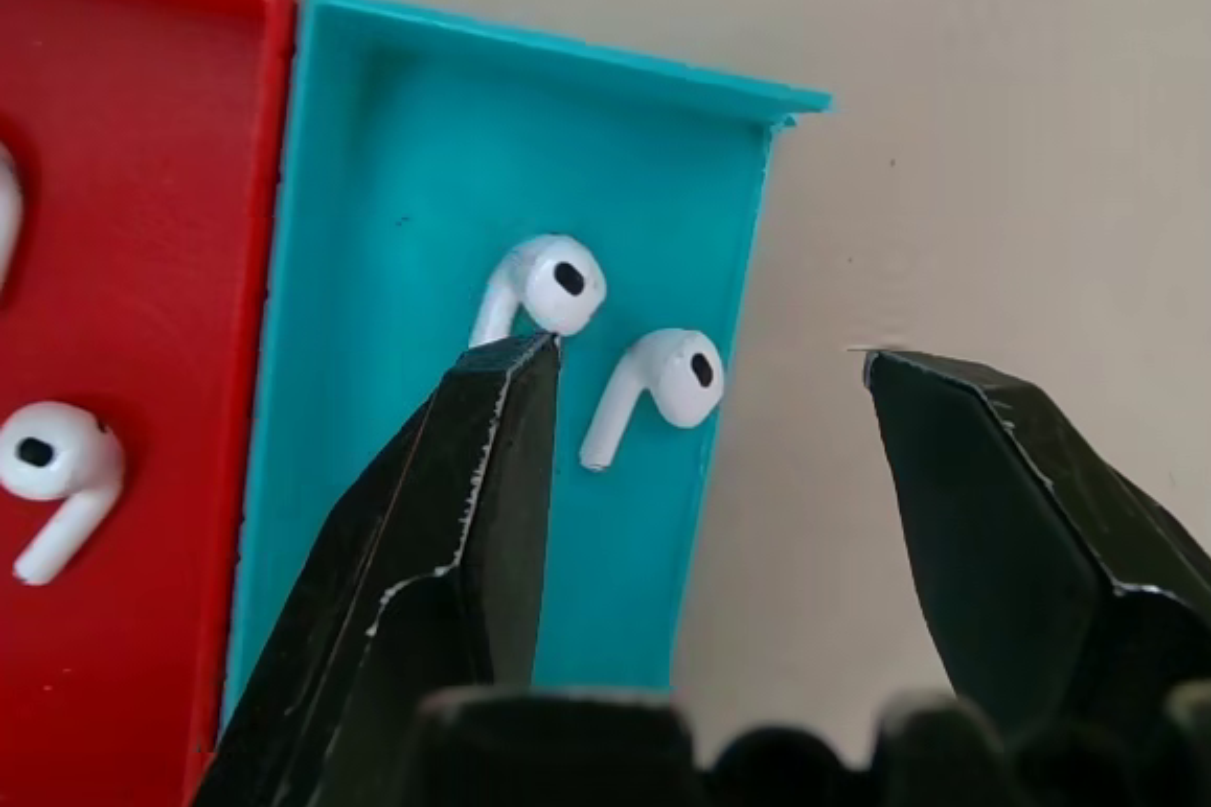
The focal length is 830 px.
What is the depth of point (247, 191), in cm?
12.6
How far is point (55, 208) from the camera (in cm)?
12.4
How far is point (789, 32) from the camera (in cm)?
13.9
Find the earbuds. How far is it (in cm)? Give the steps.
Location: (666, 377)
Edges: (594, 416), (721, 357)
Span in pixels = sqrt((721 - 594)^2 + (416 - 357)^2) = 140 px
Real span: about 2.4 cm
Distance from the camera = focal length * real span / span in pixels = 830 * 2.4 / 140 = 14.2 cm
